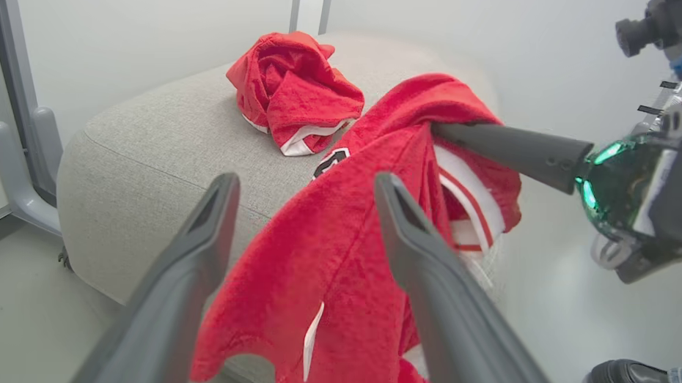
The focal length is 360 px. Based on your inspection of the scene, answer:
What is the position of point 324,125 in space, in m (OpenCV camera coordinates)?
(-0.018, -0.073, 0.394)

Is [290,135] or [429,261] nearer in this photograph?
[429,261]

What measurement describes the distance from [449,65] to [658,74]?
2.467 ft

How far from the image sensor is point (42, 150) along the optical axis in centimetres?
64.3

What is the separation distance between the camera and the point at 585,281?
0.877 meters

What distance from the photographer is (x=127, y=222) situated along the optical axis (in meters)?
0.393

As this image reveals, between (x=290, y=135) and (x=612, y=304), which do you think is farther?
(x=612, y=304)

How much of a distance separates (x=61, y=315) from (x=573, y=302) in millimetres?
986

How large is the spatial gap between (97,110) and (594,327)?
113.7 cm

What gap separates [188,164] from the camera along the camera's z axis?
15.06 inches

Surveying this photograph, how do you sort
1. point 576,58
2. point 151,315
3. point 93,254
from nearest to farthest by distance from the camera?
point 151,315, point 93,254, point 576,58

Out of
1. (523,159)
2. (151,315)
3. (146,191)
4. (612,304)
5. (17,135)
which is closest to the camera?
(151,315)

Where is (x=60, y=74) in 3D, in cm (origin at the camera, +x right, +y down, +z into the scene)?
(-53.5, -22.2, 62.6)

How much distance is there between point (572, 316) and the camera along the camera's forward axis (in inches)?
30.65

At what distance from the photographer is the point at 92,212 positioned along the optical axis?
0.410 metres

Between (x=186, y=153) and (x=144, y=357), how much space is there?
369 mm

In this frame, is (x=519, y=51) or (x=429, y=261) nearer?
(x=429, y=261)

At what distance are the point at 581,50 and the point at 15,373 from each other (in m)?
1.583

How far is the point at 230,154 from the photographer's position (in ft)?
1.288

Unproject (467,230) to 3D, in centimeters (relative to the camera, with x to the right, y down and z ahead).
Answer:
(6.7, 2.0, 19.8)

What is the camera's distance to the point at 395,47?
934mm

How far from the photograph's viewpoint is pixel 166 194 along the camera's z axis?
372 mm

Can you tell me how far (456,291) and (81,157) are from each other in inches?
19.00
